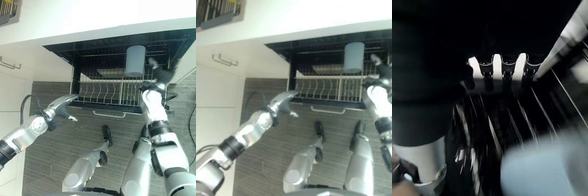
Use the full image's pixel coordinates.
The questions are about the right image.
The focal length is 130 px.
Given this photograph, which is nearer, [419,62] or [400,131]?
[419,62]

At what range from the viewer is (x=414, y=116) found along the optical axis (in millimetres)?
70

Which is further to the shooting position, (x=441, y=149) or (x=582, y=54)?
(x=582, y=54)

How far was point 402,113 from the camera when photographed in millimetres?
67

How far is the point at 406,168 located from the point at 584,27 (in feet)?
0.895

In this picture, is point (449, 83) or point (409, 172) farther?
point (409, 172)

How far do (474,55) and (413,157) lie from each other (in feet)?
0.354

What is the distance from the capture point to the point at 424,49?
0.164 ft

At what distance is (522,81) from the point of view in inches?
6.21

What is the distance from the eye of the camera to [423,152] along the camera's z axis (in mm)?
113

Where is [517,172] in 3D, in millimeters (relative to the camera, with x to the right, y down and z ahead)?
(42, 115, 192)

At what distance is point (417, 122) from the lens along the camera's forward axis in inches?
2.95

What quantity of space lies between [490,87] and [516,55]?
0.080 metres

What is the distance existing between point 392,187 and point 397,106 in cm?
13.7

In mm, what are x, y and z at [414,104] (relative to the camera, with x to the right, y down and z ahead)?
(-36, 3, 63)

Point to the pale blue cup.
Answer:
[562, 167]

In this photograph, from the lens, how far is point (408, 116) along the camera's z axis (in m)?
0.069

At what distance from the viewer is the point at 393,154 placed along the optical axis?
0.737ft
